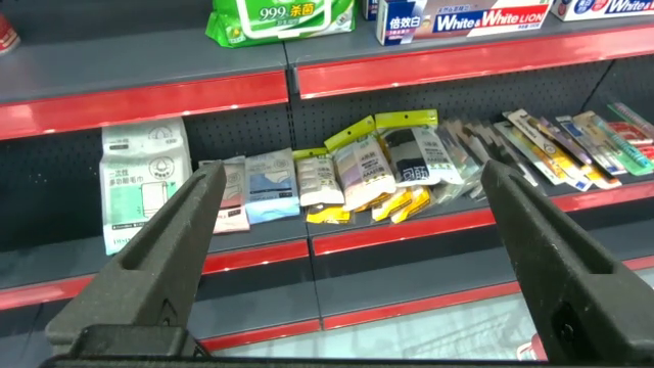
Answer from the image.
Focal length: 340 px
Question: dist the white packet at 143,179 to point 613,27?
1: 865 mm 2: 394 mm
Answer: 1

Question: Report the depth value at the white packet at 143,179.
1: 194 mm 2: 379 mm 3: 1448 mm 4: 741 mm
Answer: 4

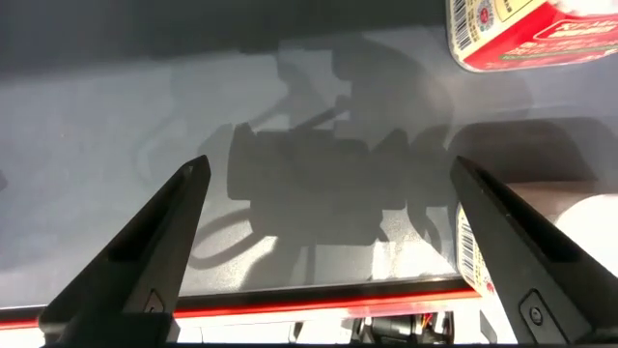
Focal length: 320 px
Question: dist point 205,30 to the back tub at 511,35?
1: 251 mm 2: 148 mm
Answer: 2

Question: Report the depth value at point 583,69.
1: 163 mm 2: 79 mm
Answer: 1

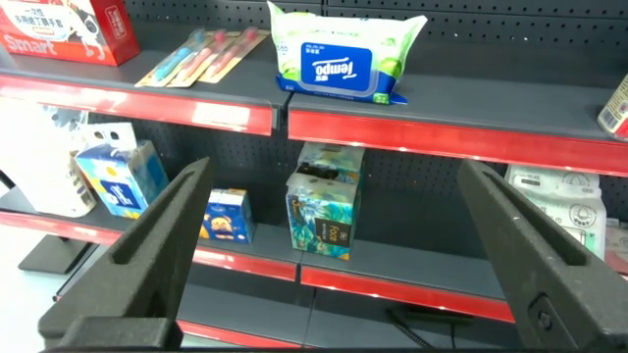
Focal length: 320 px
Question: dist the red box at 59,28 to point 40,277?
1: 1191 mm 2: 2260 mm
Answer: 1

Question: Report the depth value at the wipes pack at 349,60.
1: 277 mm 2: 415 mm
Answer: 2

